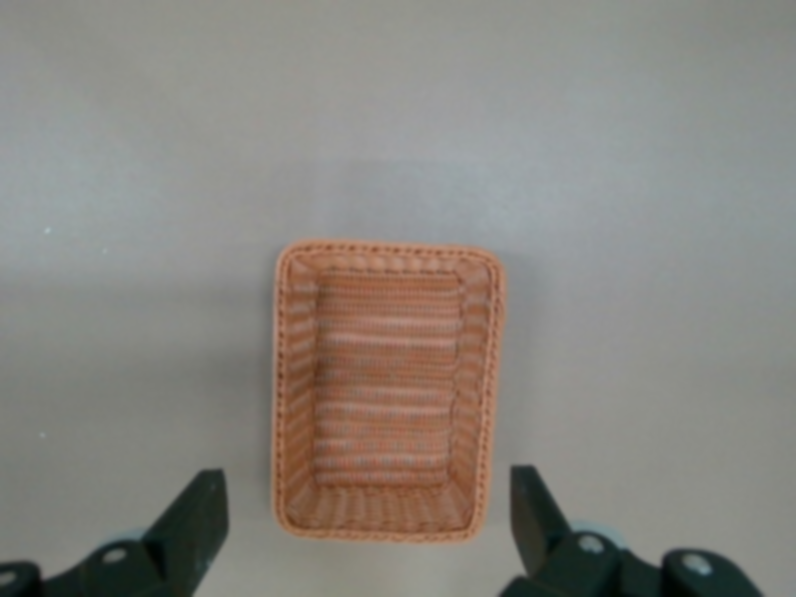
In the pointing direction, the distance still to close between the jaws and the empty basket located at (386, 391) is 40.6 centimeters.
